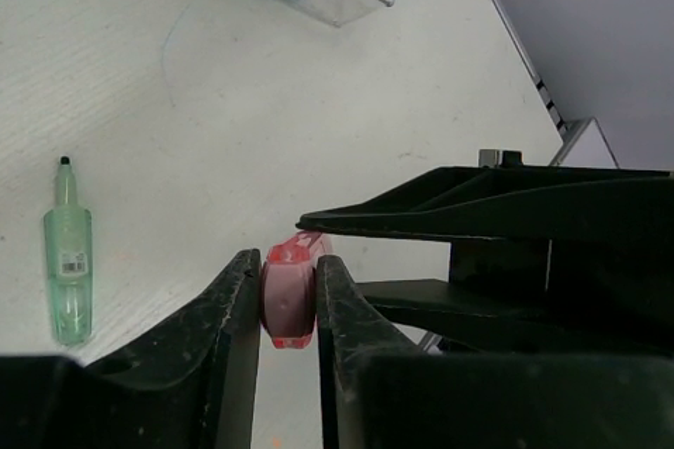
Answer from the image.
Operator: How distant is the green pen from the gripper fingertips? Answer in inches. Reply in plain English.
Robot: 9.3 inches from the fingertips.
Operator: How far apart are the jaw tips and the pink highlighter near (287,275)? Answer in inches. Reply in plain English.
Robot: About 0.3 inches.
